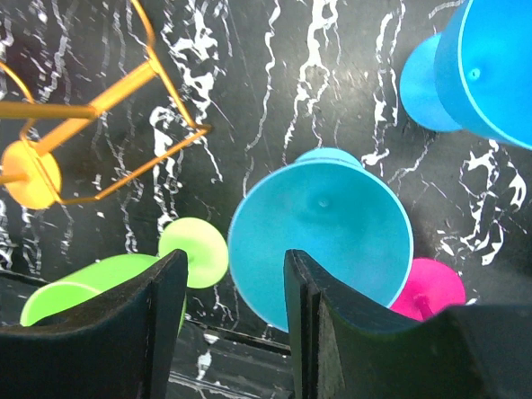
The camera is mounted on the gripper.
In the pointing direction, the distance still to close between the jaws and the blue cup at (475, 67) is 12.9 centimetres.
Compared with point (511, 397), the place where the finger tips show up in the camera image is higher.
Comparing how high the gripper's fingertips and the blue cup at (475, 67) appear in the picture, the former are lower.
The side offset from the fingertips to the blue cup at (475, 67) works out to 15.1 centimetres right.
